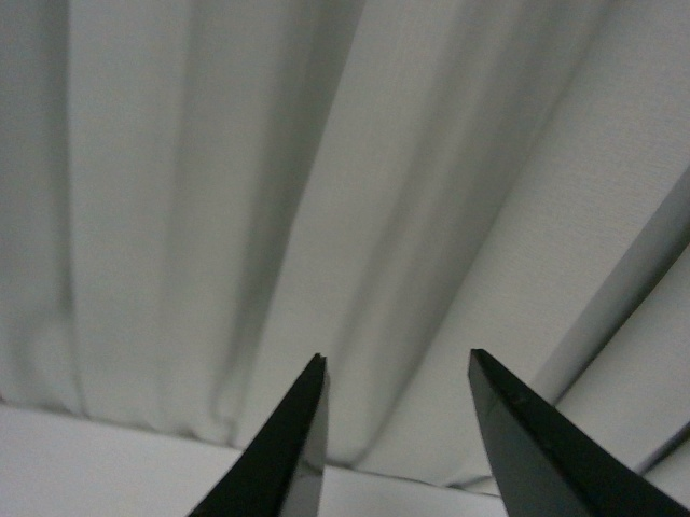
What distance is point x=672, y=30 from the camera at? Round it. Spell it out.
nineteen centimetres
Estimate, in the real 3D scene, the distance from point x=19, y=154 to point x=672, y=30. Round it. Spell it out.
thirty-five centimetres
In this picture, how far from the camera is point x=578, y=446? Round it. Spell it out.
seven centimetres
